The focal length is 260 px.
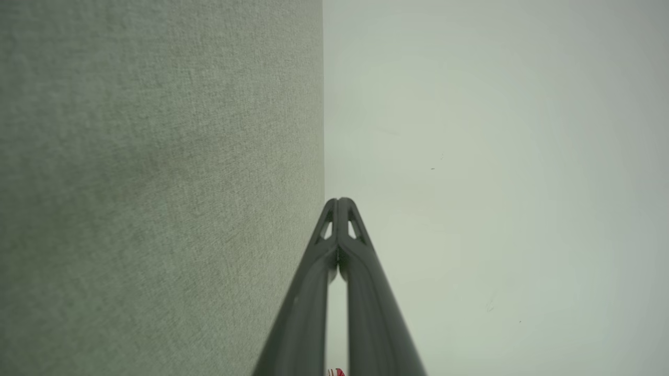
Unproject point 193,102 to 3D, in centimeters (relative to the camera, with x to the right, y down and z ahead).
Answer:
(-6.5, -4.7, 11.7)

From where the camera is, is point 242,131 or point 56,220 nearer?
point 56,220

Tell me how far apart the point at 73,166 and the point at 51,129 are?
1.2 centimetres

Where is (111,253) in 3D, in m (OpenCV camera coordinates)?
(-0.086, 0.020, 0.096)

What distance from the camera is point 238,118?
0.502 ft

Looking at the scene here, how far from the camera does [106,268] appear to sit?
0.315ft

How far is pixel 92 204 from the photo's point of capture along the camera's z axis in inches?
3.35

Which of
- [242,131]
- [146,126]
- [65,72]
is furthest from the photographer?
[242,131]

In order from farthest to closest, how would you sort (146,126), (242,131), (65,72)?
(242,131), (146,126), (65,72)

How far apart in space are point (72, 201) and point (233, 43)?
0.111 m

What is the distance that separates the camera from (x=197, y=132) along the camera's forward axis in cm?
12.2

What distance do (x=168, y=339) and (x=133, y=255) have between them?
5.1 cm

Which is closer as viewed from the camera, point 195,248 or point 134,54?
point 134,54

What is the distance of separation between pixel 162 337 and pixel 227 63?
14.5cm

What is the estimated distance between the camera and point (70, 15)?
0.069m

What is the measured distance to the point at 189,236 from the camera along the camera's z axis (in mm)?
128

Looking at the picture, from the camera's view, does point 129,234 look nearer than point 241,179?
Yes

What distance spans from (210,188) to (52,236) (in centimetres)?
6.8

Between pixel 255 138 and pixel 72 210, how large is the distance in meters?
0.114

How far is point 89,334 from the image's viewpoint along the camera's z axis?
8.9 cm

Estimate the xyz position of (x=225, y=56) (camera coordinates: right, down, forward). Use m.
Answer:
(-0.057, -0.079, 0.134)

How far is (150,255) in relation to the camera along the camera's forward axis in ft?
0.361

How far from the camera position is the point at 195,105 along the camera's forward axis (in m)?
0.119
